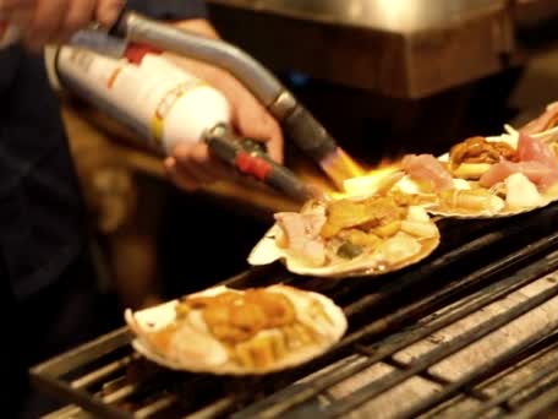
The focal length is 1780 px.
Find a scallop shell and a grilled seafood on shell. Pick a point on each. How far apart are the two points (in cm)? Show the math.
Scallop shell: at (228, 366), depth ≈ 101.7 cm
Grilled seafood on shell: at (238, 330), depth ≈ 103.0 cm
Offset in the image plane ≈ 2.1 cm
Depth offset = 103.0 - 101.7 = 1.3 cm
Straight-line distance = √(offset in the image plane² + depth offset²) = √(2.1² + 1.3²) = 2.5 cm
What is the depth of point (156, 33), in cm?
124.0
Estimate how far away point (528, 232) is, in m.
1.222
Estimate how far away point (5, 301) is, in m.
1.447
